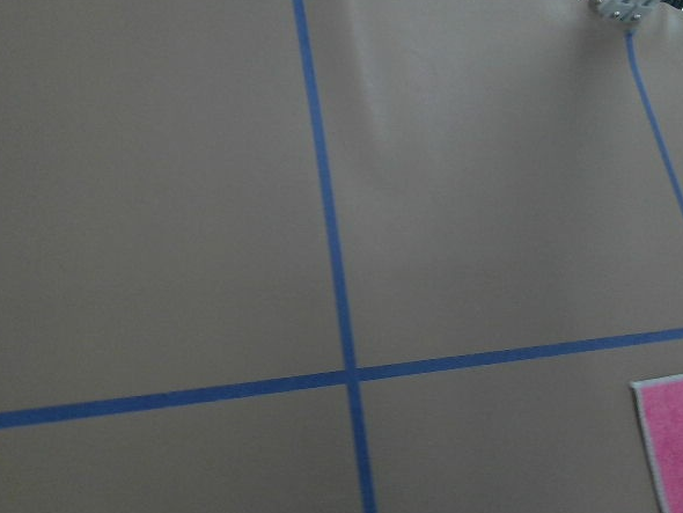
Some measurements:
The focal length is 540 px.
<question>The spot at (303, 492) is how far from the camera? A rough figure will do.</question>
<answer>37 centimeters from the camera.</answer>
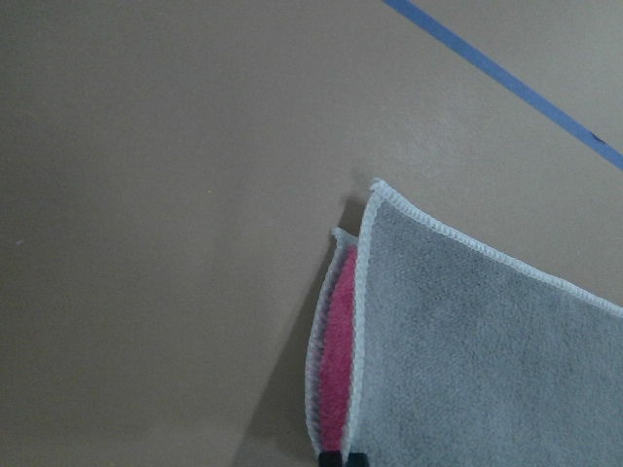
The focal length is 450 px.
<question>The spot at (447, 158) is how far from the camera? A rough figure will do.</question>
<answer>23 centimeters from the camera.</answer>
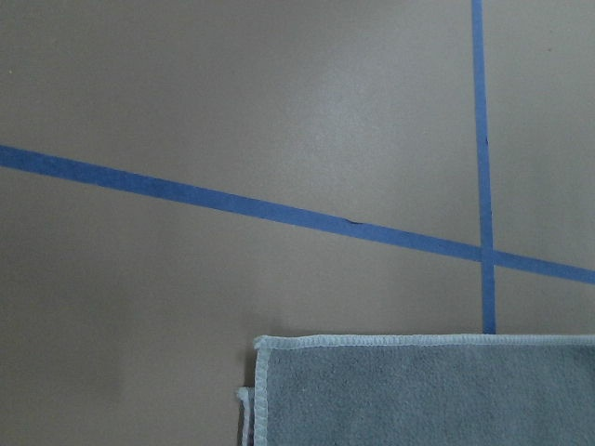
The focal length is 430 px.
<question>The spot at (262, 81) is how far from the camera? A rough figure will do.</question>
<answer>25 centimeters from the camera.</answer>
